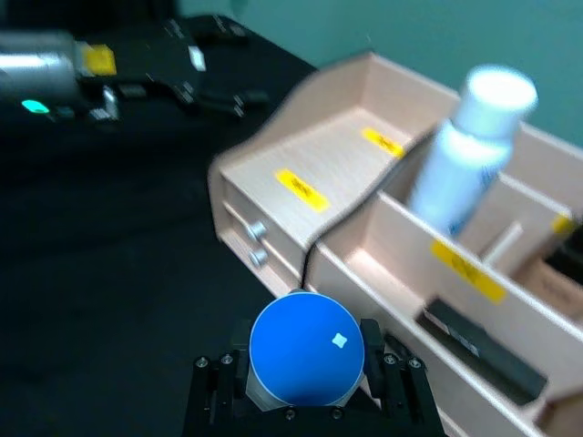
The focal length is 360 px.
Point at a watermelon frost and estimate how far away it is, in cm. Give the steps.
Pixel: (306, 347)
Edges: (249, 351), (364, 351)
Size in the image = 364 − 249 = 115 px
True size ≈ 4.8 cm
Depth = focal length × true size ÷ size in the image = 360 × 4.8 ÷ 115 = 15.0 cm
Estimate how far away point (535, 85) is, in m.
0.381
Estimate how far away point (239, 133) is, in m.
0.470
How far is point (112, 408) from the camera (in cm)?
24.3
